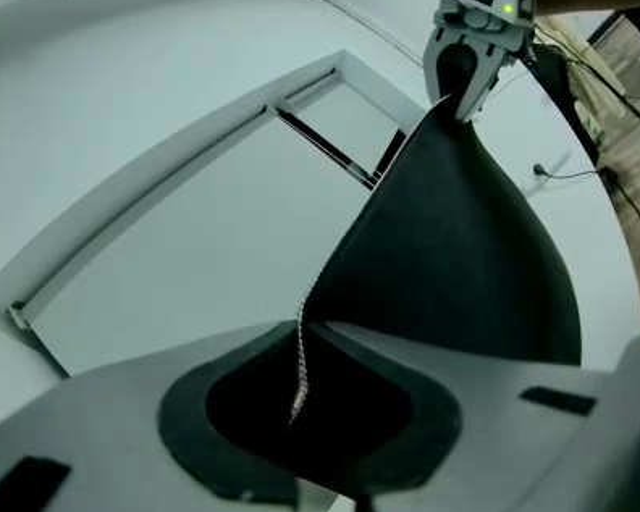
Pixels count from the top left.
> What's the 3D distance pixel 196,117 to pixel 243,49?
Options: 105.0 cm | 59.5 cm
59.5 cm
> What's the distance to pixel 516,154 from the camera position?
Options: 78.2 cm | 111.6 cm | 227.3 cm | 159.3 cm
159.3 cm
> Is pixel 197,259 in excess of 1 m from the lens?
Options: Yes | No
No
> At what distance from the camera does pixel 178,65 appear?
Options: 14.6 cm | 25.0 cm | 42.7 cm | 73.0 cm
73.0 cm
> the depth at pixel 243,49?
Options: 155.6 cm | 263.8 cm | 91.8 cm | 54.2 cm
91.8 cm
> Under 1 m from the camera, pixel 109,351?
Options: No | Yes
Yes
